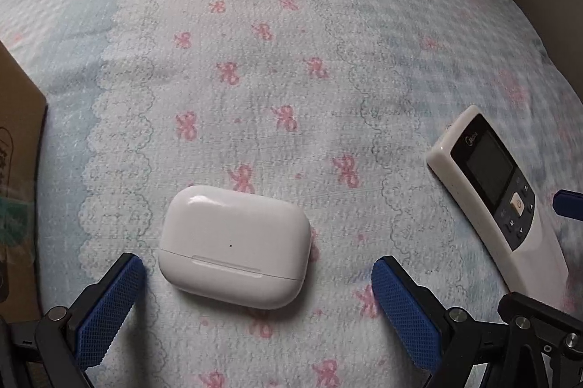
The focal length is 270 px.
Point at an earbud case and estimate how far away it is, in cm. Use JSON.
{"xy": [234, 247], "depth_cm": 9.2}
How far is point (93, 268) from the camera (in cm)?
9.9
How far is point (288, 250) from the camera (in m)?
0.09
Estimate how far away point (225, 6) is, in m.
0.15
